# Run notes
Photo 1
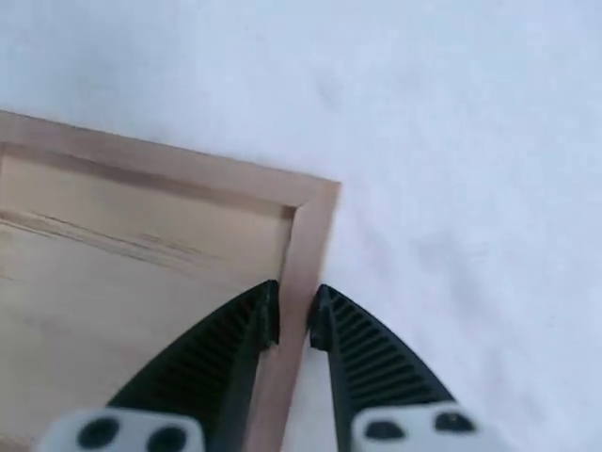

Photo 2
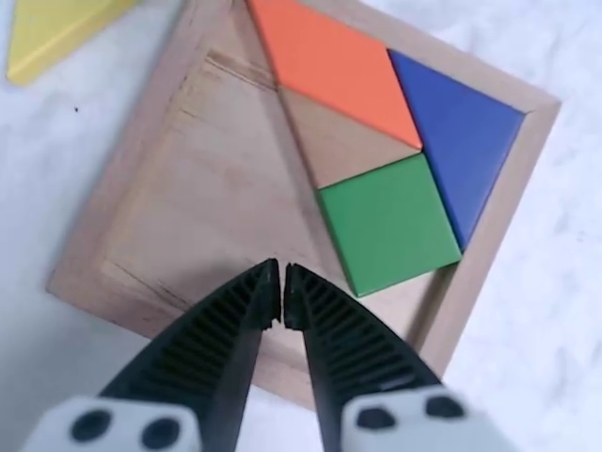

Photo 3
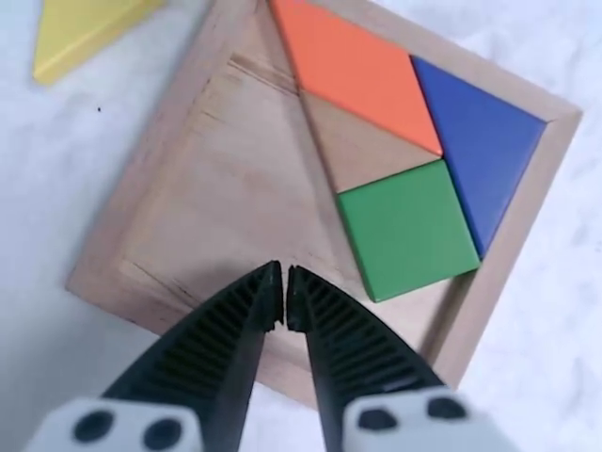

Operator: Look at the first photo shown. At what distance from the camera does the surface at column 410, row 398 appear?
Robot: The surface at column 410, row 398 sits about 8.3 centimetres away.
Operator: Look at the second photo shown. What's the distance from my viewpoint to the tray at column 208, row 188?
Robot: Its depth is about 13.7 centimetres.
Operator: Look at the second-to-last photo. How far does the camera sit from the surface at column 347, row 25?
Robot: 13.5 centimetres, roughly.
